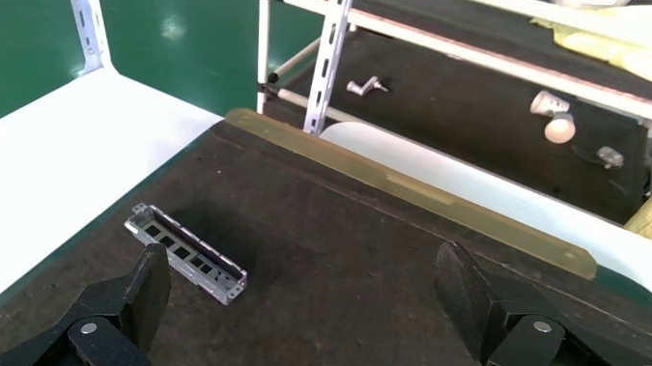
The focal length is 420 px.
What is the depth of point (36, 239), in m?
0.437
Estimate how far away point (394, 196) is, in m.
0.465
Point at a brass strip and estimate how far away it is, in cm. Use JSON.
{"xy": [408, 191], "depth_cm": 47.4}
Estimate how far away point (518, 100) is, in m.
1.434
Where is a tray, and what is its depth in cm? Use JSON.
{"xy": [190, 260], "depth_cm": 38.2}
